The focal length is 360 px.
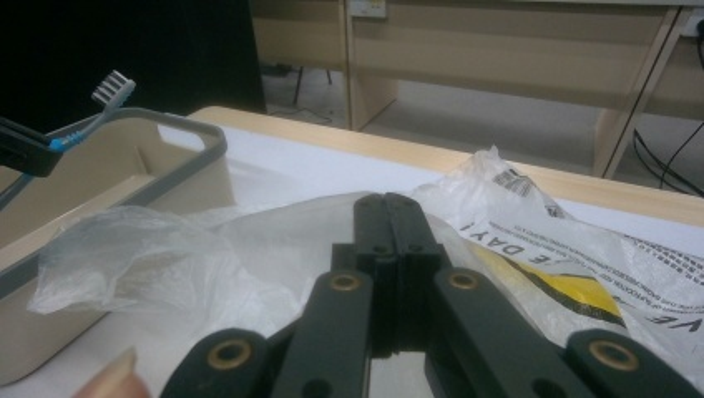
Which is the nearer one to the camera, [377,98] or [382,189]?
[382,189]

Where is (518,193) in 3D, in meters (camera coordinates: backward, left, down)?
(-0.330, -0.154, -0.007)

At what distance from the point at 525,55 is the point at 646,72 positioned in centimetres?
40.0

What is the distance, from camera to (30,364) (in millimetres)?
255

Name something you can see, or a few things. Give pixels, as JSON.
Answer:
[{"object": "bag", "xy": [249, 249]}]

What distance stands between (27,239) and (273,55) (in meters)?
1.767

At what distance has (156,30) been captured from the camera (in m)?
1.081

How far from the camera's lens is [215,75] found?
128.6cm

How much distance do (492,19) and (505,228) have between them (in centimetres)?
132.9

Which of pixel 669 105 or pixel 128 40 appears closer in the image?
pixel 128 40

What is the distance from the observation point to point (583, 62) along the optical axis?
1326 millimetres

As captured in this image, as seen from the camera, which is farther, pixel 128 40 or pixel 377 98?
pixel 377 98

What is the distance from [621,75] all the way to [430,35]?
72.5cm

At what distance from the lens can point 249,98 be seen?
4.805ft

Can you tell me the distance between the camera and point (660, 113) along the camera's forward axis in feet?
4.280

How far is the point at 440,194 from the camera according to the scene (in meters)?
0.366

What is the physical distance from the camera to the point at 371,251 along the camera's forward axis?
0.266 feet

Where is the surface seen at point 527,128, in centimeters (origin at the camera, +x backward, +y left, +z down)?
(-201.8, -99.2, -40.6)
